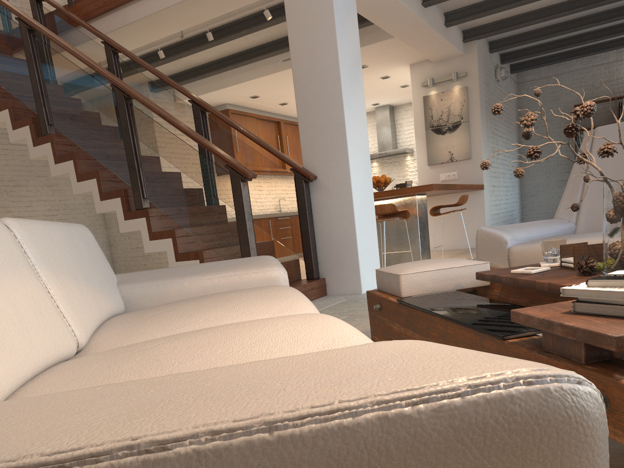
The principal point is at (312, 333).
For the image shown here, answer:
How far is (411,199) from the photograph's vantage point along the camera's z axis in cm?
634

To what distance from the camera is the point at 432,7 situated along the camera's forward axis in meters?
6.33

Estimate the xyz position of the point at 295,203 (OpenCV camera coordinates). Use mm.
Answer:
(-148, -1144, 4684)

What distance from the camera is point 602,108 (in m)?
9.70

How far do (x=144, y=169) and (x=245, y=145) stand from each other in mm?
990

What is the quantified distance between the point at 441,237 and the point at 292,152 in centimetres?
409

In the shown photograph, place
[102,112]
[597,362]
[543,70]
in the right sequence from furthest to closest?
[543,70]
[102,112]
[597,362]

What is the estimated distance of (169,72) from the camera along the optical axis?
7.78m

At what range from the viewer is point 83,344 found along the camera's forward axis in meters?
1.45

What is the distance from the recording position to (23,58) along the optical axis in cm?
468

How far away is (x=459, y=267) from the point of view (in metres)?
2.22

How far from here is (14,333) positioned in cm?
105

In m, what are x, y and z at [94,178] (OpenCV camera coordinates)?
(-1.85, -1.31, 4.52)

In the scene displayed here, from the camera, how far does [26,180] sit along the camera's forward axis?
8054 mm

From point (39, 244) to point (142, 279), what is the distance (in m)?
0.81

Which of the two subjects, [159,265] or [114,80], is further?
[159,265]

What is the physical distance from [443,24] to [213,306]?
6.61 meters

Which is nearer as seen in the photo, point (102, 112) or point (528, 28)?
point (102, 112)

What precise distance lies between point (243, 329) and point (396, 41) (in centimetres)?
694

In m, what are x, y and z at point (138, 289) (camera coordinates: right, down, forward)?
(-0.71, -0.18, 2.16)

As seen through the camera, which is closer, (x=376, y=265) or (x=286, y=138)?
(x=376, y=265)

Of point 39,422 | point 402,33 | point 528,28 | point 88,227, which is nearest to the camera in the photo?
point 39,422

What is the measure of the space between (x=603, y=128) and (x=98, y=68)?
3.69 meters
